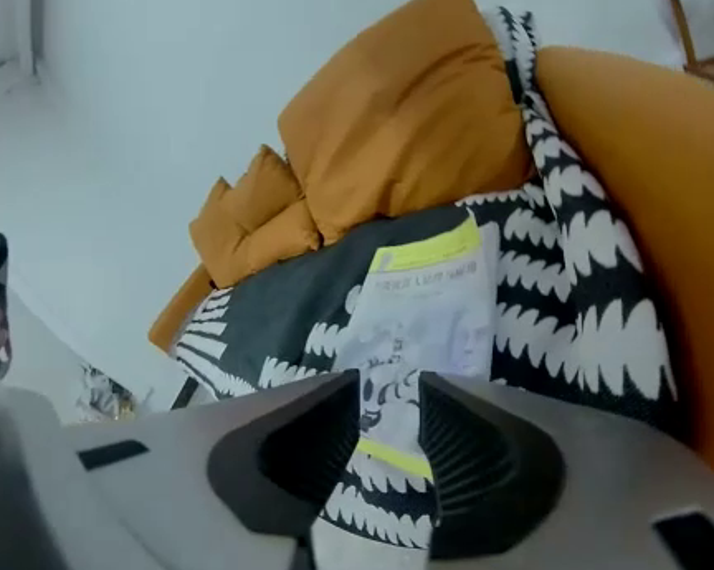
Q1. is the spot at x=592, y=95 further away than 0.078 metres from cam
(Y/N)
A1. Y

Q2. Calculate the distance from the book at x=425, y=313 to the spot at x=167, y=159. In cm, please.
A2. Best guess: 140.7 centimetres.

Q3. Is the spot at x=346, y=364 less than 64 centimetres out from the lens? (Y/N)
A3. Y

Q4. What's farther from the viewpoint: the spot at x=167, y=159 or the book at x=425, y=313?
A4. The spot at x=167, y=159 is the farther one.

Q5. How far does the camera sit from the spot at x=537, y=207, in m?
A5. The spot at x=537, y=207 sits about 0.250 metres away.

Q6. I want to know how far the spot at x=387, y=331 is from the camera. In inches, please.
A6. About 11.1 inches from the camera.

